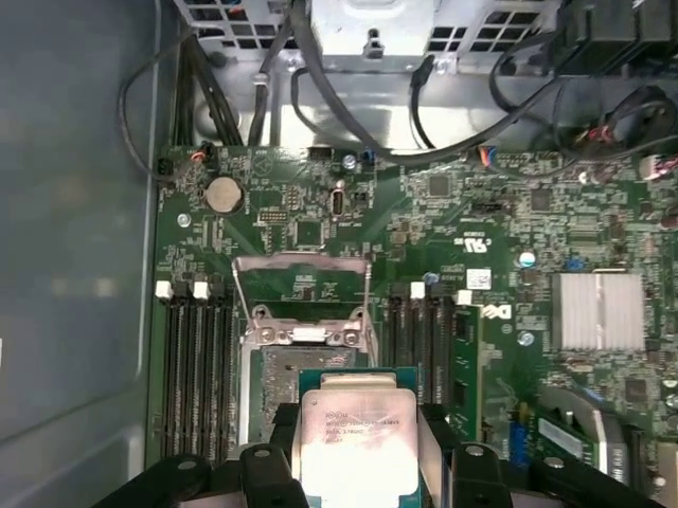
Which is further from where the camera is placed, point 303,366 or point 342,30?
point 303,366

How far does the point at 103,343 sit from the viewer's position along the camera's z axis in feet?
0.638

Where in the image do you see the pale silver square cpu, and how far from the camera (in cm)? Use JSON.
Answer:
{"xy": [355, 446], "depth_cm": 14.8}

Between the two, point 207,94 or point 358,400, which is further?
point 207,94

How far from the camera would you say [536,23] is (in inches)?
8.75

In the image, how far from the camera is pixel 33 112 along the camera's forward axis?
0.143 meters

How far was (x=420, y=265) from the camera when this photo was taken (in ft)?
0.778

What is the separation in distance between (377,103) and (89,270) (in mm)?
182

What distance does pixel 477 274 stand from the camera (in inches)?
9.30

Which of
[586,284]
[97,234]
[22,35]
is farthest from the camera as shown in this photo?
[586,284]

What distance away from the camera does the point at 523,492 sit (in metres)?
0.100

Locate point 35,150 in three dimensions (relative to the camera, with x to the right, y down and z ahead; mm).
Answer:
(-104, -37, 144)

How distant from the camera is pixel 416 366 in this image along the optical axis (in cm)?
23.0

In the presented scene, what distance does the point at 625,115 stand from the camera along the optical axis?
0.751ft

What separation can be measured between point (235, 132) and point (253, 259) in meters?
0.082

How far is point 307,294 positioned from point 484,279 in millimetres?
100

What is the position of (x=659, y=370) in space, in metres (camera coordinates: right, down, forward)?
(0.179, 0.062, 0.231)

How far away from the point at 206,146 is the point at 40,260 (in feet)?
0.339
